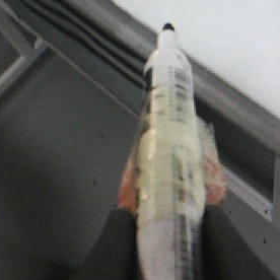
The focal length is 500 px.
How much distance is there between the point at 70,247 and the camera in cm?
116.5

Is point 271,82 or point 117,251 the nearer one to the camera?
point 117,251

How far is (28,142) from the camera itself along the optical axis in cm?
128.0

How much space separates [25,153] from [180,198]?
1.202 meters

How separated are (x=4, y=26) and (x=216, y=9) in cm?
96.6

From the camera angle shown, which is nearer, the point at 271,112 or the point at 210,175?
the point at 210,175

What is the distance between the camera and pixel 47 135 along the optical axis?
4.177 feet

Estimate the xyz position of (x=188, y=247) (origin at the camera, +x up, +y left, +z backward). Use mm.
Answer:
(-21, -9, -98)

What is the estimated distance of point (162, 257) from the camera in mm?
96

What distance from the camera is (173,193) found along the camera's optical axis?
108 millimetres

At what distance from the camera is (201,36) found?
11.47 inches

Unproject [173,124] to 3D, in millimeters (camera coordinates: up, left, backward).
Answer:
(4, -9, -124)

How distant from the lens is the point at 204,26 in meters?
0.286

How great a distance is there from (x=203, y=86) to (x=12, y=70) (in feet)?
3.481

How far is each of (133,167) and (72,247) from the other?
1079 millimetres

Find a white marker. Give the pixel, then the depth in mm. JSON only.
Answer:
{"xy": [171, 152], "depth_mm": 117}

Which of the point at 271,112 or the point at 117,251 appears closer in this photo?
the point at 117,251

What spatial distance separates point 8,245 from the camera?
1.204 metres
